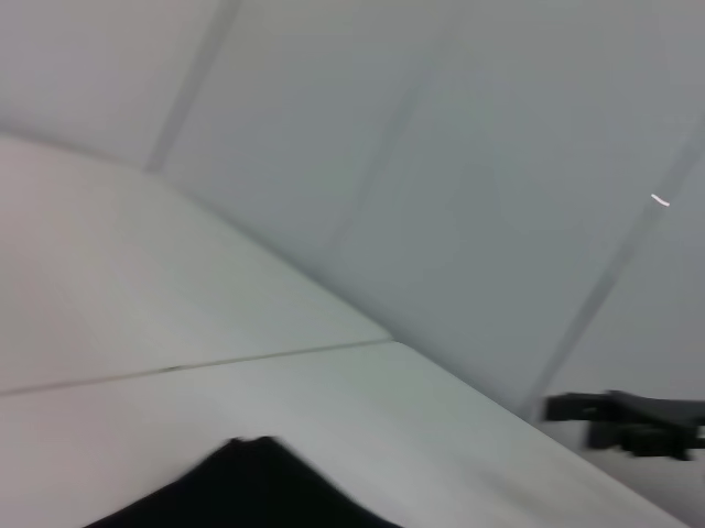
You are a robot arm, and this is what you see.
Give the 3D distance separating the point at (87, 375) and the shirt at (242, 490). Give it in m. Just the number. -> 0.145
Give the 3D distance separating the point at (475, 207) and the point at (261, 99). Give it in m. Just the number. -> 0.393
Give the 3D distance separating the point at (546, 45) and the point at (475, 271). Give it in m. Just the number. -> 0.309
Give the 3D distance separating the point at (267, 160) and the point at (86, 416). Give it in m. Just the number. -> 0.681
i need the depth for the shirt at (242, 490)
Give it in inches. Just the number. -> 17.3
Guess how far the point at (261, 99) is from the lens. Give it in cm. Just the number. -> 107.0
